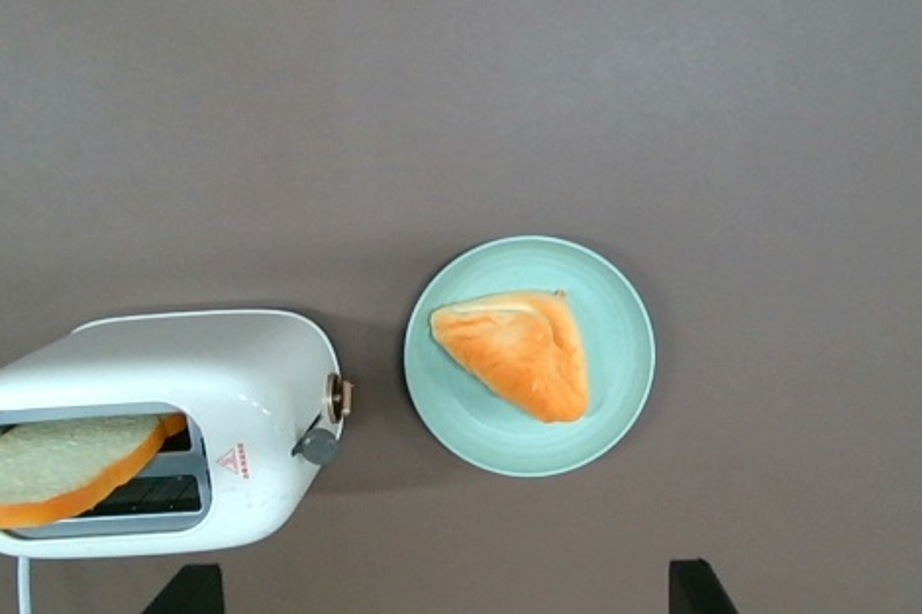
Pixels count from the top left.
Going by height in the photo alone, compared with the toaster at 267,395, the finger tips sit lower.
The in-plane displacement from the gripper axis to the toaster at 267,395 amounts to 141 mm left and 51 mm down.
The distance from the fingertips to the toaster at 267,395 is 356 mm.
